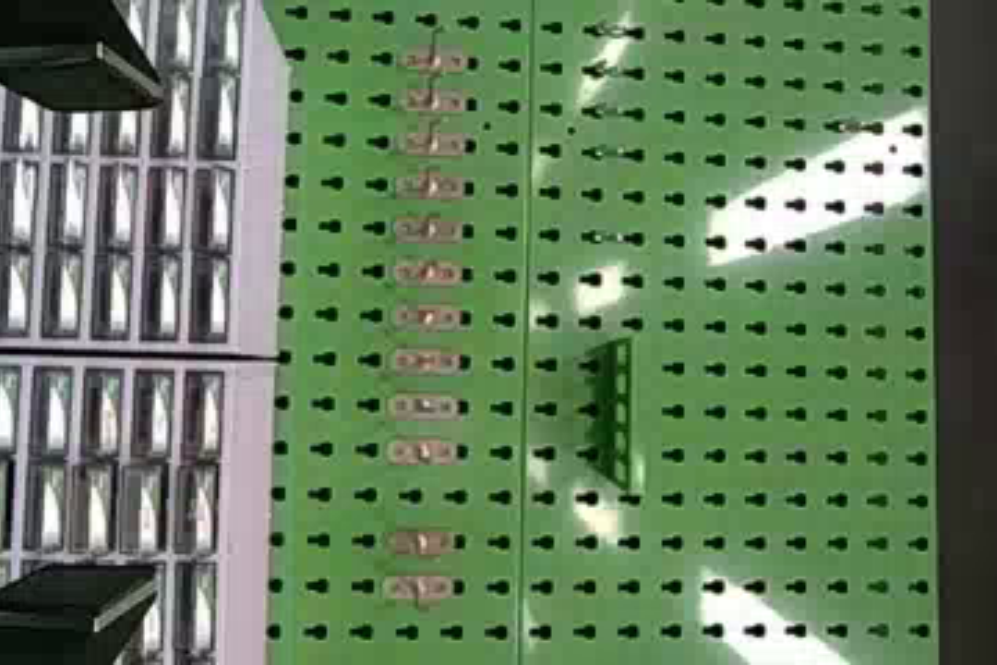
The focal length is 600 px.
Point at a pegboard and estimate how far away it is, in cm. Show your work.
Pixel: (693, 211)
Edges: (281, 332), (931, 332)
Span in the image = 931 − 281 = 650 px
Real span ≈ 76.2 cm
Depth = focal length × real span ÷ span in the image = 600 × 76.2 ÷ 650 = 70.3 cm
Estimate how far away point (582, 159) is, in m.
0.69
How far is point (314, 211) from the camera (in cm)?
67.2
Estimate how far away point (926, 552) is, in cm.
68.9
